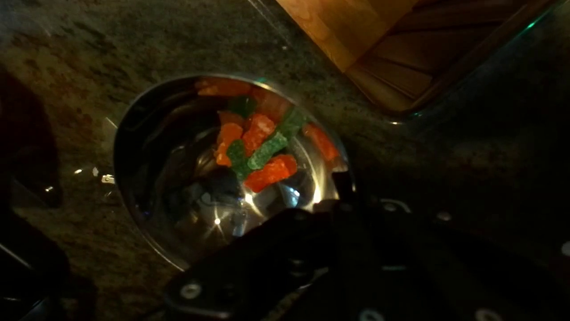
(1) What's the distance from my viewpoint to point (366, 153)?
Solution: 34.8 cm
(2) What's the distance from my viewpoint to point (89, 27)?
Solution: 32.5 cm
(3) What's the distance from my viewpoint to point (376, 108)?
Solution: 33.4 cm
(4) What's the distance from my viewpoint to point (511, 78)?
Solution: 31.0 cm
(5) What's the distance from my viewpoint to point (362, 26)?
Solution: 111.8 cm
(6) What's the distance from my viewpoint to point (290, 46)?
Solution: 31.7 cm
